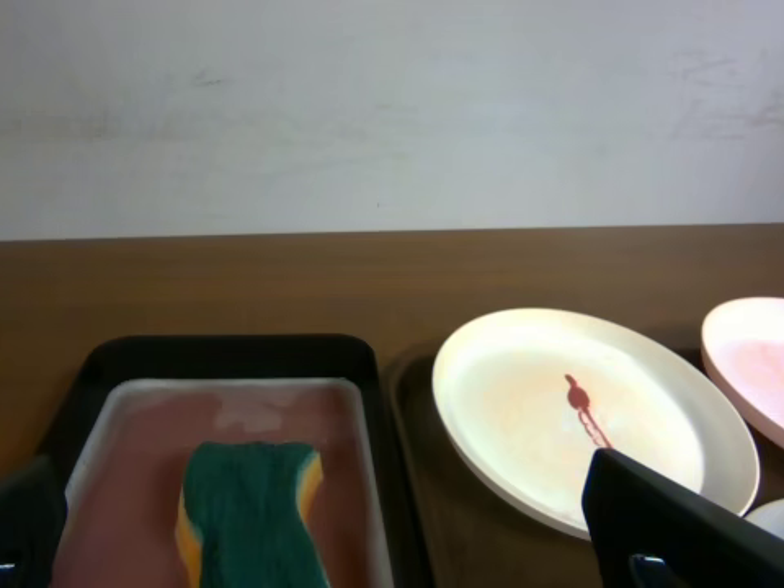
Operator: For the plate at 557,386 to be kept by the crop, which half of the frame should be trimmed off, left or right?
Robot: left
Operator: Should a centred tool travel away from or towards the left side of the frame to grab the green sponge at 252,482?
Robot: towards
Operator: Hit the green sponge at 252,482 sideways toward the nearest side edge of the frame. Which way is that, right or left?
Robot: left
